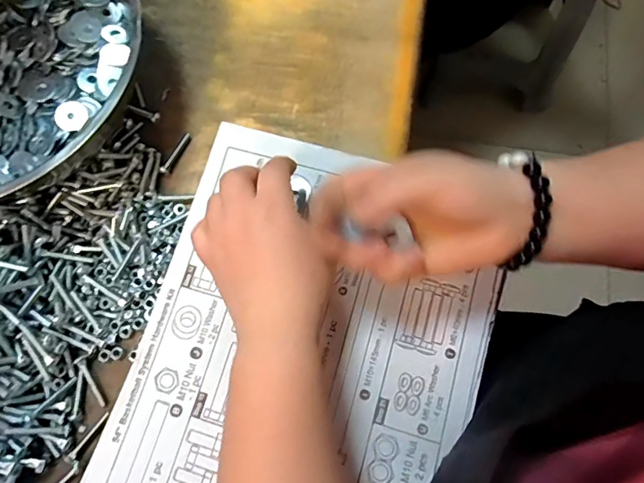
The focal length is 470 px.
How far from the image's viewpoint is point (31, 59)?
15.88 inches

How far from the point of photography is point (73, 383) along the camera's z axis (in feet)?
1.228

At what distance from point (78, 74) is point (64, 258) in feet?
0.525

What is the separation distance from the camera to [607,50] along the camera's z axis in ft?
4.341

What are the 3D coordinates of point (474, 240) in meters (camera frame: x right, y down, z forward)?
(0.084, -0.001, 0.259)

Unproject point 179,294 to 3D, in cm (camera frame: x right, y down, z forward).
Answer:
(-10.9, 4.0, 36.0)

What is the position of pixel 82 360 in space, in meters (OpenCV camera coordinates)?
(-0.189, 0.093, 0.373)

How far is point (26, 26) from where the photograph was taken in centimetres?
40.8

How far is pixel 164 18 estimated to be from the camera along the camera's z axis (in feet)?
1.499

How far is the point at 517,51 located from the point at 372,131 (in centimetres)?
111.2

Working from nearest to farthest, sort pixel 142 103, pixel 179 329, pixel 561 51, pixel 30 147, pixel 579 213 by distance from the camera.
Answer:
pixel 579 213 < pixel 179 329 < pixel 30 147 < pixel 142 103 < pixel 561 51

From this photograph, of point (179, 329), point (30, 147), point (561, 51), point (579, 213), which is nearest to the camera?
point (579, 213)

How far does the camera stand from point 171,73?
0.443m

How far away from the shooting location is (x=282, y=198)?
0.287 metres

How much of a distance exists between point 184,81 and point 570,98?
1.100 metres

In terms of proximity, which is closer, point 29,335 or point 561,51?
point 29,335

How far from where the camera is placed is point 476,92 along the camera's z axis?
1.168 metres

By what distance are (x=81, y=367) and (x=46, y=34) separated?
0.283 meters

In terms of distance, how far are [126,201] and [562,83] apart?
116.9cm

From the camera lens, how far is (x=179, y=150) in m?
0.417

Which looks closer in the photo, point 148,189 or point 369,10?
point 148,189

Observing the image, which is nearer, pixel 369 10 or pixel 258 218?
pixel 258 218

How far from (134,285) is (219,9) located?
0.283 m
